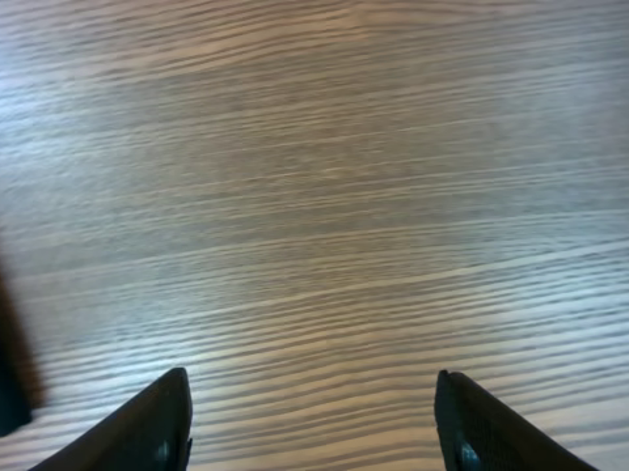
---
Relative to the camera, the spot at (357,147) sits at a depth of 8.0 in.
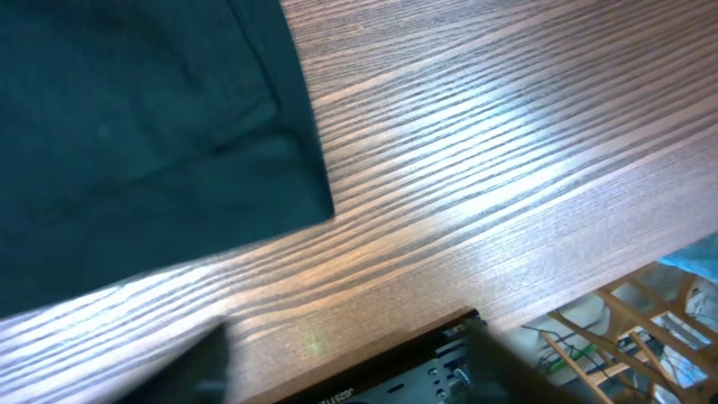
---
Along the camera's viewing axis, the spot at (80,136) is 6.8 in out.
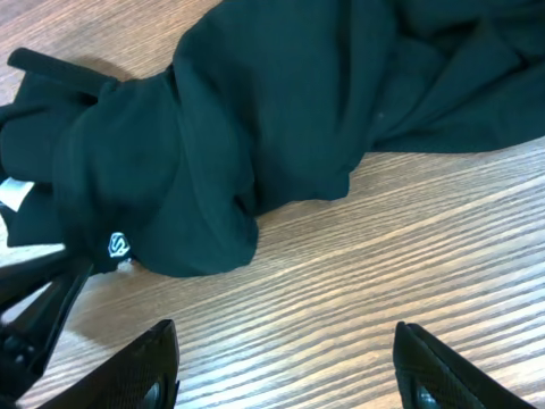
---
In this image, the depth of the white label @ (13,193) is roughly 10.7 in.
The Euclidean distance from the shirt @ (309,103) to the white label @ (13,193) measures 8.7 in.
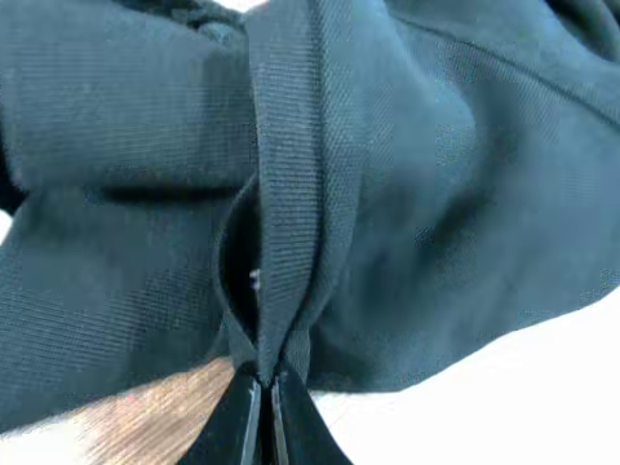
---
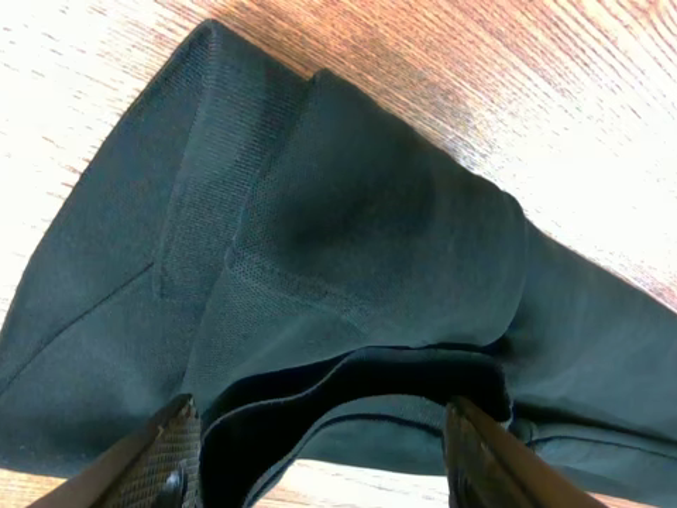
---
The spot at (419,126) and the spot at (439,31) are 1.2 in apart.
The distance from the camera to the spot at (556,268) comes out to 8.2 in.
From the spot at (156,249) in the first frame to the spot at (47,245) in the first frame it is 2.2 in.
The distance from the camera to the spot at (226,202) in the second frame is 8.2 in.
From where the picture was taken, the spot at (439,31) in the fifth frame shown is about 5.9 in away.
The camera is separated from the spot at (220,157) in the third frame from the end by 7.8 in.
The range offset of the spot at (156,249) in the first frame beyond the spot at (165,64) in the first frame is 1.1 in.
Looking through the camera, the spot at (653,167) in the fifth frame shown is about 7.9 in away.
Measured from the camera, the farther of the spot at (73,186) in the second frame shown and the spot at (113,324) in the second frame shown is the spot at (113,324) in the second frame shown.
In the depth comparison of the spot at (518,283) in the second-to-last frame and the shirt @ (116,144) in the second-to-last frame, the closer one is the shirt @ (116,144) in the second-to-last frame.
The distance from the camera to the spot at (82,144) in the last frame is 5.5 in.
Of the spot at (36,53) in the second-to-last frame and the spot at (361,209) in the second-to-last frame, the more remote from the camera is the spot at (361,209) in the second-to-last frame.
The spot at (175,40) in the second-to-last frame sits 3.7 in from the camera.
